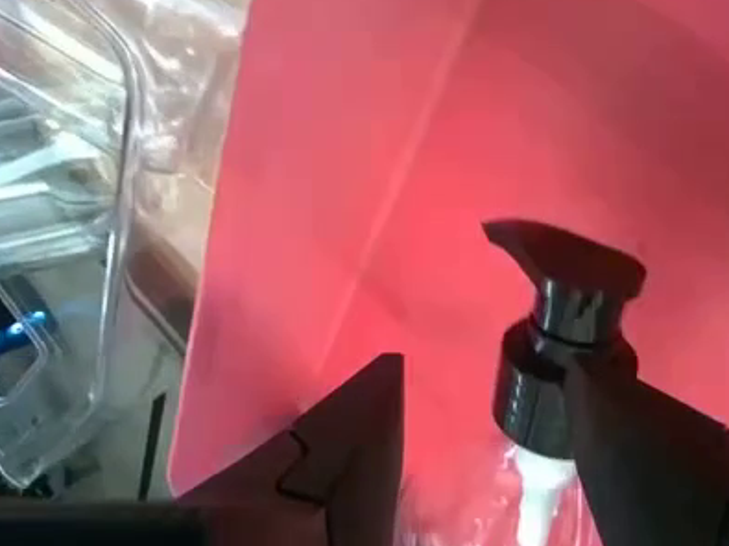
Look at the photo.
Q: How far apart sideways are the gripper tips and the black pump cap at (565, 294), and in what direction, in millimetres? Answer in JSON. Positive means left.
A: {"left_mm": -14}
